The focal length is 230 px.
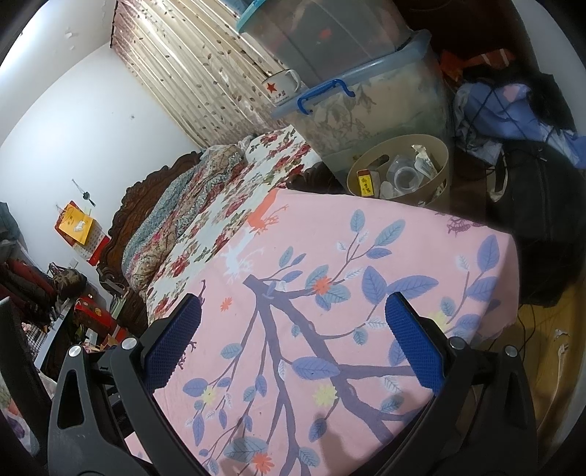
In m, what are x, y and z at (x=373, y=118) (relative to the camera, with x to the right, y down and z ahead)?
(0.187, -0.271, 0.450)

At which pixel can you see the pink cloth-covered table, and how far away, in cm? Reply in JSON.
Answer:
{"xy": [329, 293], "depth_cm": 26.8}

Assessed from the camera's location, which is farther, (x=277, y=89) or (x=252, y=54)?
(x=252, y=54)

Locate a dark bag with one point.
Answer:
(530, 182)

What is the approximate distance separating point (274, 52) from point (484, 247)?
2.117ft

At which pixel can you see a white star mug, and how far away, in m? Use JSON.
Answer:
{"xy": [279, 87], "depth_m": 0.526}

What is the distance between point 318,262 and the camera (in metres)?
0.319

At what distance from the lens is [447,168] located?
0.302 metres

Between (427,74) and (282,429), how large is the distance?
671 millimetres

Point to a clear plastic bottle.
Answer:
(404, 178)

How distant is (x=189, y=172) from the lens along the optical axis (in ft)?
6.992

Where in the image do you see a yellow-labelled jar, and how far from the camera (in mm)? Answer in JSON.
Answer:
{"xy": [366, 182], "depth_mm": 381}

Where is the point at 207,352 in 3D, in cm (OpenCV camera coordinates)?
(-14.2, 19.5, 32.4)

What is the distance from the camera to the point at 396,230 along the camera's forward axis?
0.263 meters

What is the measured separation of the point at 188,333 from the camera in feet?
0.298

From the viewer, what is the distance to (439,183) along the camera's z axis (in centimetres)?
30.2

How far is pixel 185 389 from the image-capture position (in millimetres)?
284

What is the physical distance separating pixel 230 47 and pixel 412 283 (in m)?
1.608

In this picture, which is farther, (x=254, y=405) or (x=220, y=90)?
(x=220, y=90)

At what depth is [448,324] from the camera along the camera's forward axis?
15.3 centimetres

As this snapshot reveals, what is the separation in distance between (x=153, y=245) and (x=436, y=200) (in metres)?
1.767

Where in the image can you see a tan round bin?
(443, 161)

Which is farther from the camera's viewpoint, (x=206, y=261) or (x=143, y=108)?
(x=143, y=108)
